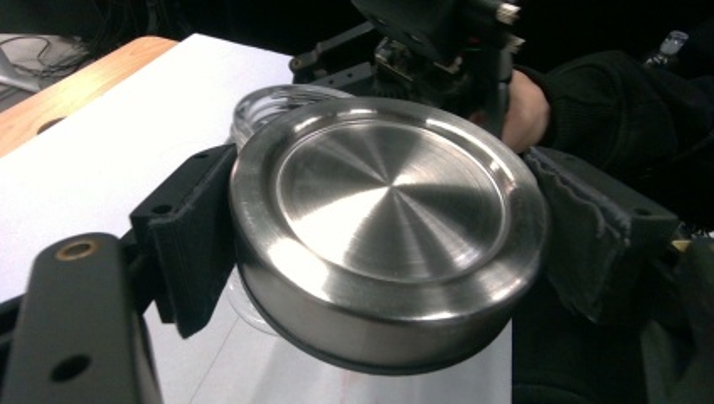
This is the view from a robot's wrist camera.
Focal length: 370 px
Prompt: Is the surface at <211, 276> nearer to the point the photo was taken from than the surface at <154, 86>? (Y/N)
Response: Y

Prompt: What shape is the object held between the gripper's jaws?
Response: It is round, like a shallow disc.

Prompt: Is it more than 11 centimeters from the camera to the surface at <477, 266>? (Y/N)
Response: N

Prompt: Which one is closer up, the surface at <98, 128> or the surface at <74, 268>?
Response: surface at <74, 268>

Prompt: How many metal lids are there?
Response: There is one metal lid.

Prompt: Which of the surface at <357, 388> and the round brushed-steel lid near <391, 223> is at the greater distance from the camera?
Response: surface at <357, 388>

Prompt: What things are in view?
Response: A shiny metal lid, a clear glass or plastic container, black gripper parts, a white surface, a wooden edge and a person's hand with a dark sleeve are in view.

